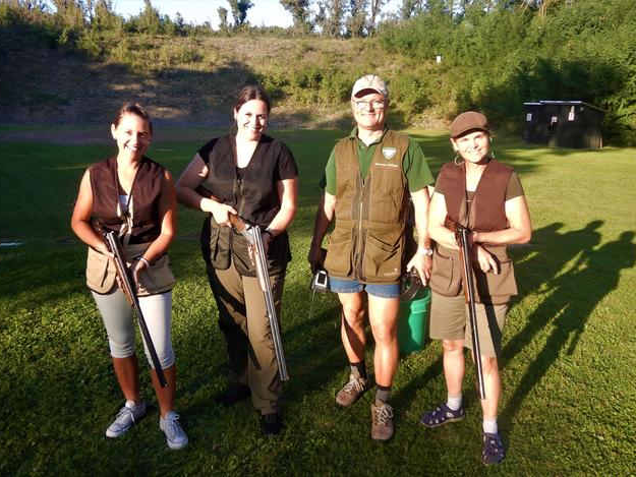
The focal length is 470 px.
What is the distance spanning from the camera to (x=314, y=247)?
142 inches

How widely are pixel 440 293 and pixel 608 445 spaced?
1.71m

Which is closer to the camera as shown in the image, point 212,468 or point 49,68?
point 212,468

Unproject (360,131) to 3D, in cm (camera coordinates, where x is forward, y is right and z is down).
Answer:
(325, 30, -74)

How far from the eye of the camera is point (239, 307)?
11.4ft

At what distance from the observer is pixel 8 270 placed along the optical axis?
6493 mm

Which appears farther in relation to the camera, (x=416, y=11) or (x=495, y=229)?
(x=416, y=11)

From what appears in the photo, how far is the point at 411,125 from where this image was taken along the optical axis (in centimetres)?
3837

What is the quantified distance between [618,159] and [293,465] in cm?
2262

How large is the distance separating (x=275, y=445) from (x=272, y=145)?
211cm

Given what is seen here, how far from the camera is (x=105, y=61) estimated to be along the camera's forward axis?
42.5 meters

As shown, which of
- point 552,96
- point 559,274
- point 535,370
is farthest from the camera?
point 552,96

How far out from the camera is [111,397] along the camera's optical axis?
3842mm

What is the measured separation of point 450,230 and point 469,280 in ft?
1.16

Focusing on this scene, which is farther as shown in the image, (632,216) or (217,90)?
(217,90)

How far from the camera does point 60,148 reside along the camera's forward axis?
20.2 metres

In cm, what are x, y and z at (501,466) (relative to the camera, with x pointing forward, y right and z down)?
(316, 124, 154)

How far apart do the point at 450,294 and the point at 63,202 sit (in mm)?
10273

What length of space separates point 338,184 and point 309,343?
2099 millimetres

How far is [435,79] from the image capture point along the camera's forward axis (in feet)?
139

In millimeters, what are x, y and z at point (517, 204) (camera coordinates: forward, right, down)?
(2835, 1211, -204)

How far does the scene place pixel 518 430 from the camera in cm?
352

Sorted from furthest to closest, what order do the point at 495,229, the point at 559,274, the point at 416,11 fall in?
the point at 416,11 → the point at 559,274 → the point at 495,229
